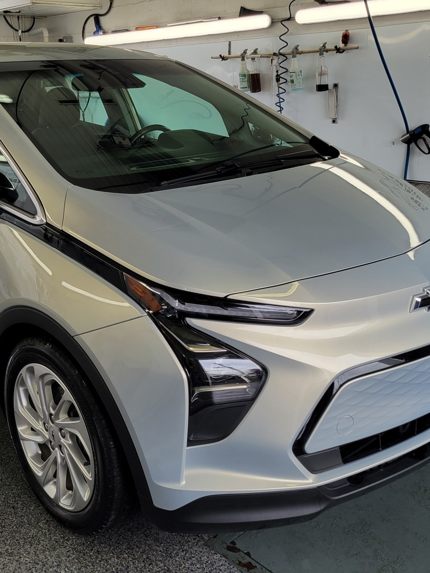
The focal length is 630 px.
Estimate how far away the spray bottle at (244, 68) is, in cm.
511.7
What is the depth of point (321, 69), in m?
4.41
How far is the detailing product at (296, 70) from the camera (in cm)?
473.3
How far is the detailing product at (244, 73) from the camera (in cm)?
511.7
